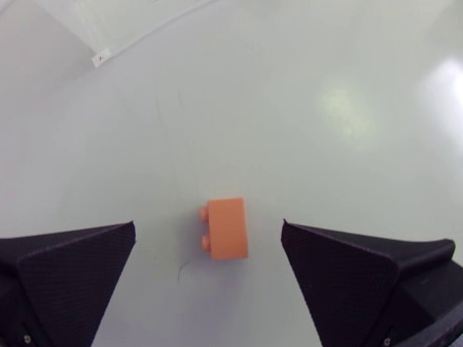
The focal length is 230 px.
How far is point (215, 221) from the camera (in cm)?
11.6
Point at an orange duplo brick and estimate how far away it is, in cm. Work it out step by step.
Pixel: (225, 229)
Edges: (205, 229), (246, 228)
Span in the image = sqrt((246 - 205)**2 + (229 - 228)**2) = 41 px
Actual span ~ 2.1 cm
Distance from the camera = focal length * actual span / span in the image = 230 * 2.1 / 41 = 11.8 cm
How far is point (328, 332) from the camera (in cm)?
5.8
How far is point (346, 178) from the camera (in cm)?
14.1
